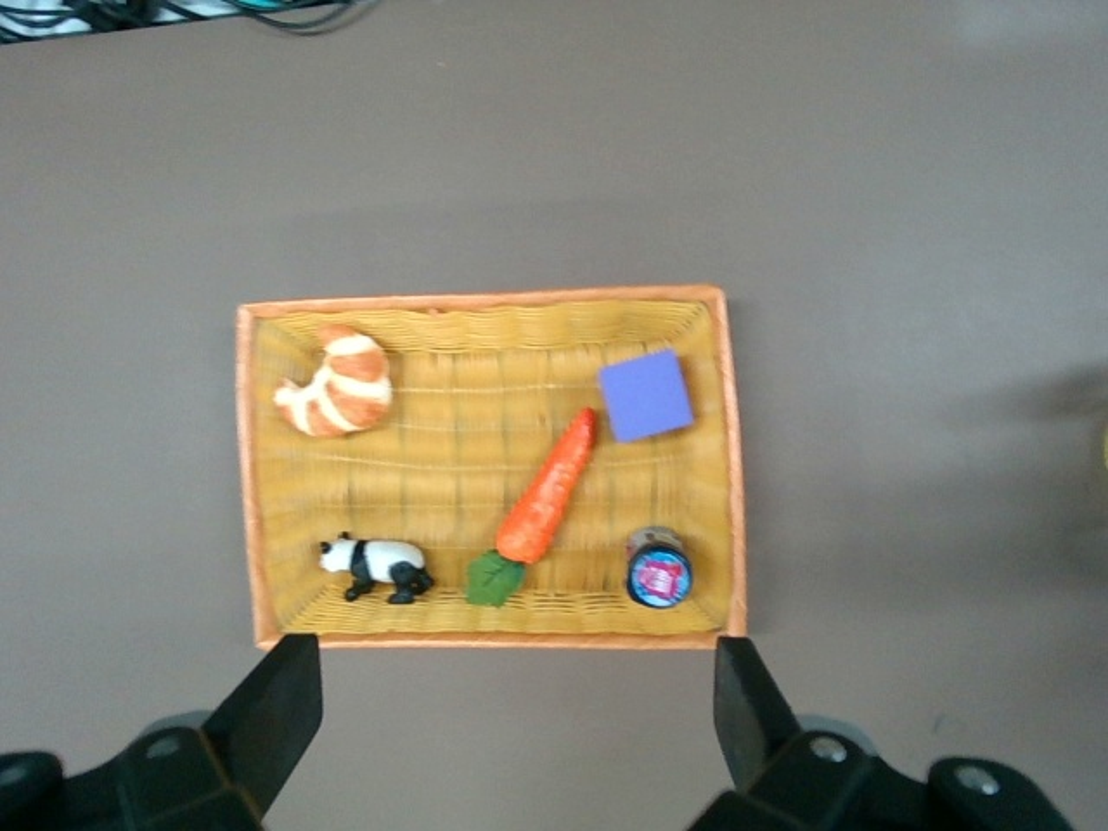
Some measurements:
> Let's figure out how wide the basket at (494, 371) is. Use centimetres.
27.9 centimetres.
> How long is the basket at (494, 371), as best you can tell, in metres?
0.397 metres.
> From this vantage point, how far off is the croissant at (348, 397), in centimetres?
55.1 centimetres.
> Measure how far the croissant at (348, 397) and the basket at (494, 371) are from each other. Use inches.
4.9 inches.
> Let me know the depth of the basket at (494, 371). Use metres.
0.592 metres.
